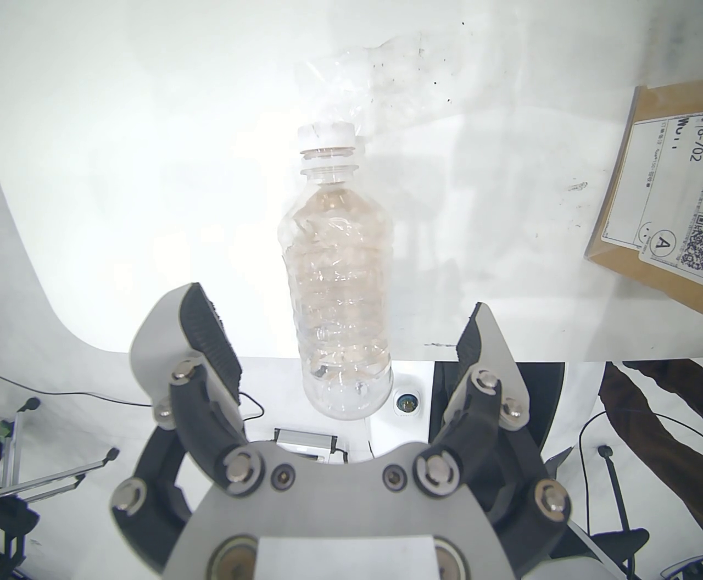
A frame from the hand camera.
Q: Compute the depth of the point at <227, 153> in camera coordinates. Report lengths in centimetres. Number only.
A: 16.9
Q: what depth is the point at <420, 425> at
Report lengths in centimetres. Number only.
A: 62.8
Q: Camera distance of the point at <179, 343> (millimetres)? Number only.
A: 88
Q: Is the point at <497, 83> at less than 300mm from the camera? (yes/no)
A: Yes.
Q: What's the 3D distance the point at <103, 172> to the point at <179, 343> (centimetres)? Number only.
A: 17.9
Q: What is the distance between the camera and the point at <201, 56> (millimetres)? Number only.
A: 146
